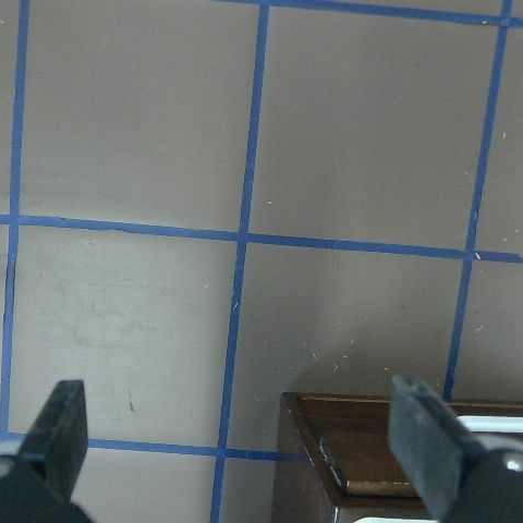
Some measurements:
how much do we translate the arm in the plane perpendicular to the gripper's axis to target the case @ (367, 459)
(in centimetres)
11.5 to the right, 16.6 down
Looking down the gripper's axis, how far ahead of the tips is the case @ (367, 459)? (in centimetres)
21.7
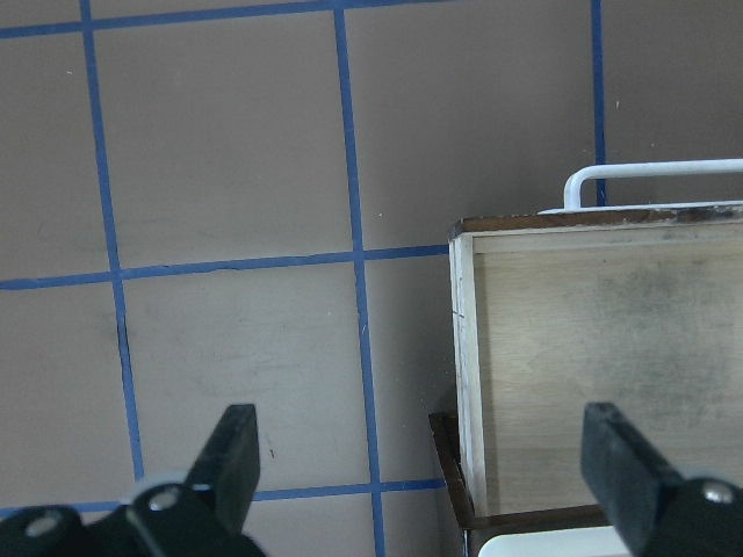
Looking down the gripper's axis, how far ahead of the tips is the drawer @ (603, 373)? (in centimetres)
24.4
